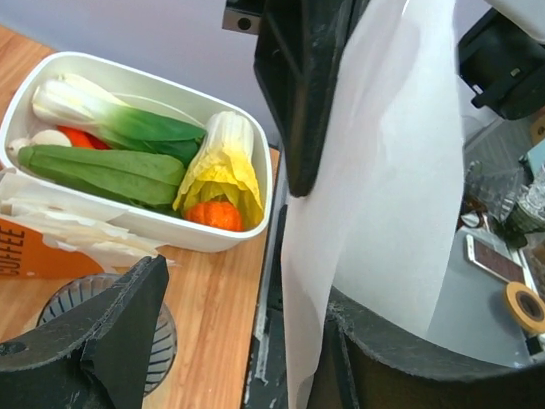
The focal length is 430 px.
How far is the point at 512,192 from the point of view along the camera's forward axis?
0.887 metres

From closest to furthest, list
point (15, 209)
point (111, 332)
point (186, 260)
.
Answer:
point (111, 332)
point (15, 209)
point (186, 260)

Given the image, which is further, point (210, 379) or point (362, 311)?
point (210, 379)

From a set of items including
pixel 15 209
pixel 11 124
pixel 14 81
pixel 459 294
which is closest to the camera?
pixel 15 209

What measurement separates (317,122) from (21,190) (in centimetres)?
36.5

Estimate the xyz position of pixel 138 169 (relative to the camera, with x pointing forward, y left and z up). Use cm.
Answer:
(54.0, 17.2, 4.5)

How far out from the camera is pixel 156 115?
61.3cm

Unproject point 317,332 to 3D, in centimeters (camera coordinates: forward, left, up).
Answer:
(10.1, -1.0, -3.0)

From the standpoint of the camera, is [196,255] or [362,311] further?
[196,255]

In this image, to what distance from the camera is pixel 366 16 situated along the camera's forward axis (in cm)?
13.6

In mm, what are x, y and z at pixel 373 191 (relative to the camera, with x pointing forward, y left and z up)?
(120, -27, 3)

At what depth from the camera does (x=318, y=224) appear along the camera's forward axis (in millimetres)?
127

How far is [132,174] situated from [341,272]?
0.456 metres

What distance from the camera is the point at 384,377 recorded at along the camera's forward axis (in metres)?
0.062

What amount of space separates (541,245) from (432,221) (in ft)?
3.815

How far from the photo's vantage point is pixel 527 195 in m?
0.975

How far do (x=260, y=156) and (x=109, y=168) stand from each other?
241 millimetres

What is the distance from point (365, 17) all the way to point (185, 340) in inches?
18.01

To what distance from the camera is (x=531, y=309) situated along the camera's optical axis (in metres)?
0.846

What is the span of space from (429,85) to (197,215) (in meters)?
0.463

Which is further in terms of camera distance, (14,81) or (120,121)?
(14,81)

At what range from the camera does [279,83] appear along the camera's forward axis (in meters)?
0.183

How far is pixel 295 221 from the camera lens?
0.149 meters
